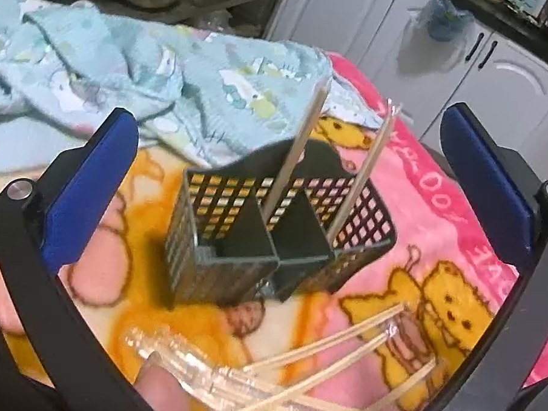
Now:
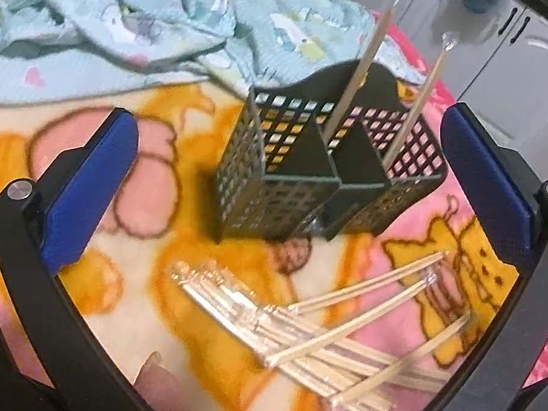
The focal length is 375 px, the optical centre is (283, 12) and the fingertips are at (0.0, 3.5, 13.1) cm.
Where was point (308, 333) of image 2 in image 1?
[264, 392]
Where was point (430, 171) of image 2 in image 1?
[379, 237]
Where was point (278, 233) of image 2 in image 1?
[230, 297]
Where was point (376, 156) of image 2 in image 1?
[320, 228]
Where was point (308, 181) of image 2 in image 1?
[246, 261]
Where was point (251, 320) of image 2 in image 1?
[206, 382]
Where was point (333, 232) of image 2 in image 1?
[285, 294]
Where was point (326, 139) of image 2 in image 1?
[266, 215]
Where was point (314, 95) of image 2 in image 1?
[252, 171]
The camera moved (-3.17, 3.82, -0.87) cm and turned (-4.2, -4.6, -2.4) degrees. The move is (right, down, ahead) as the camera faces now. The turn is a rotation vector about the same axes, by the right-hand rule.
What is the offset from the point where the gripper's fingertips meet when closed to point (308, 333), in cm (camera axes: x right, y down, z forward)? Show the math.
Same point in image 1: (264, 392)
Lens distortion: too large to triangulate
Estimated depth ≈ 21.0 cm
Right of the camera ≈ 1.9 cm
Down from the camera ≈ 24.9 cm
Offset = (right, down, depth) − fingertips = (1.9, 24.9, 21.0) − (0.0, 3.5, 13.1) = (1.9, 21.4, 7.9) cm
Between the fingers? no
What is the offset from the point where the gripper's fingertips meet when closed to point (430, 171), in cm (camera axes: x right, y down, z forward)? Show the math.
Same point in image 1: (379, 237)
Lens distortion: too large to triangulate
Estimated depth ≈ 30.3 cm
Right of the camera ≈ 13.5 cm
Down from the camera ≈ 14.6 cm
Offset = (right, down, depth) − fingertips = (13.5, 14.6, 30.3) − (0.0, 3.5, 13.1) = (13.5, 11.1, 17.2) cm
Between the fingers? no
